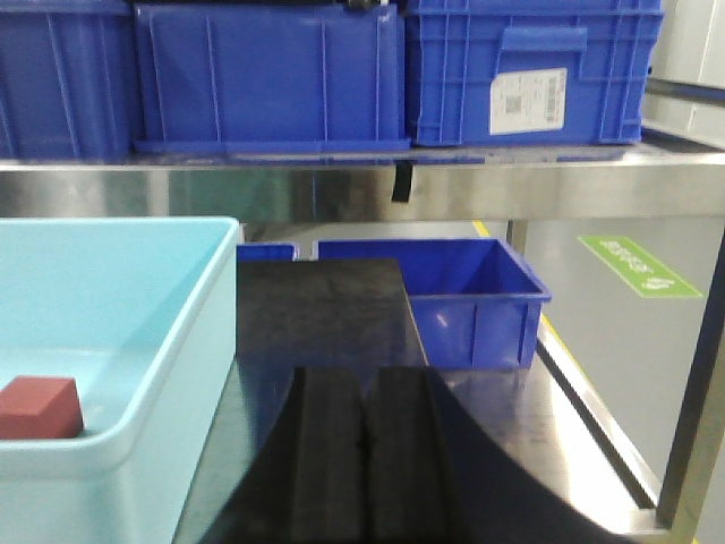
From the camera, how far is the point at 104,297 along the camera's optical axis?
40.3 centimetres

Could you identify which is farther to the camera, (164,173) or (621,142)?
(621,142)

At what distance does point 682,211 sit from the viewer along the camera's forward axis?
0.591 m

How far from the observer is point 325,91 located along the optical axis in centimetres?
69.5

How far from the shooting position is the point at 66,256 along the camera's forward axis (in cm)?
39.1

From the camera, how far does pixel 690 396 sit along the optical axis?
0.734m

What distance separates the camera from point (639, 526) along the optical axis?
32.69 inches

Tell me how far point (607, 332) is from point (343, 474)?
7.378ft

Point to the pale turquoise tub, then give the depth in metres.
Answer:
[213, 341], 0.336 metres

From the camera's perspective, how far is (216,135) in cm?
70.3

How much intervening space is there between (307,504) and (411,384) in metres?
0.036

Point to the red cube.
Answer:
(40, 409)

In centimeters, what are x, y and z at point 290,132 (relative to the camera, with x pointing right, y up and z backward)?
(-9.1, 15.4, -71.0)

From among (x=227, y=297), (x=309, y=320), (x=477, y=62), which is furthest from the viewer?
(x=477, y=62)

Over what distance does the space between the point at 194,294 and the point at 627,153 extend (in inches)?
21.71

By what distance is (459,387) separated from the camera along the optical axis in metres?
1.091

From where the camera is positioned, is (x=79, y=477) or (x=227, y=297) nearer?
(x=79, y=477)

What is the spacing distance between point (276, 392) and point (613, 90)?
0.584m

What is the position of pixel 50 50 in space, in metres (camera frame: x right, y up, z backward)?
(-0.316, 0.206, -0.573)
